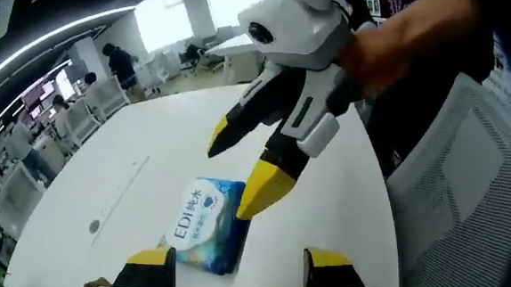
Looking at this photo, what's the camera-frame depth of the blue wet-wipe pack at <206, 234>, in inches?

About 8.7 inches

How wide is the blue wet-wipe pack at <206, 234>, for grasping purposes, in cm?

About 10.5 centimetres

